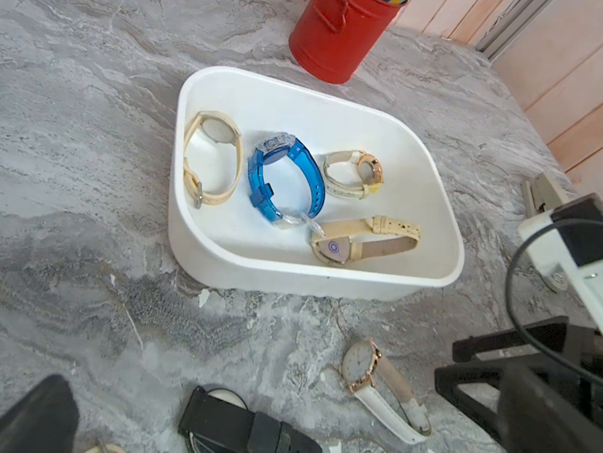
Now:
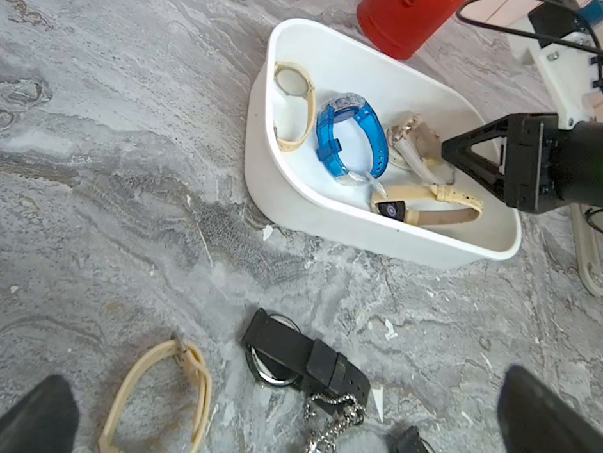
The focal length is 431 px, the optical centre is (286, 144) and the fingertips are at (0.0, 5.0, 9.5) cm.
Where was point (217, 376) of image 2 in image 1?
out of view
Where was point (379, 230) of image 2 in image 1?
[312, 279]
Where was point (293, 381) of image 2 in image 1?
out of view
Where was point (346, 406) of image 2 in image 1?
out of view
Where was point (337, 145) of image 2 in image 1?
[268, 189]
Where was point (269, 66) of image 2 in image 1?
[178, 123]
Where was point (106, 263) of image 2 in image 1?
[19, 371]
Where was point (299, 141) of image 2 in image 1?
[229, 192]
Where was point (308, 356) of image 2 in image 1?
[248, 434]
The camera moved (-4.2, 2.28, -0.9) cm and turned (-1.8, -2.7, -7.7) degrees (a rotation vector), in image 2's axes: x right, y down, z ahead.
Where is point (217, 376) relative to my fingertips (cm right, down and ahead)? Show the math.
In image 1: out of view, so can't triangulate
Depth ≈ 25.2 cm
Right of the camera ≈ -4.0 cm
Down from the camera ≈ 12.6 cm
Offset = (right, down, depth) - fingertips = (-4.0, 12.6, 25.2) - (0.0, 5.0, 9.5) = (-4.0, 7.6, 15.7) cm
Is that point where the fingertips would close? no
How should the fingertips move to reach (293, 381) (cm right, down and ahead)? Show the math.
In image 1: out of view, so can't triangulate
Depth ≈ 26.2 cm
Right of the camera ≈ 0.4 cm
Down from the camera ≈ 13.4 cm
Offset = (right, down, depth) - fingertips = (0.4, 13.4, 26.2) - (0.0, 5.0, 9.5) = (0.4, 8.4, 16.7) cm
Is that point where the fingertips would close? no
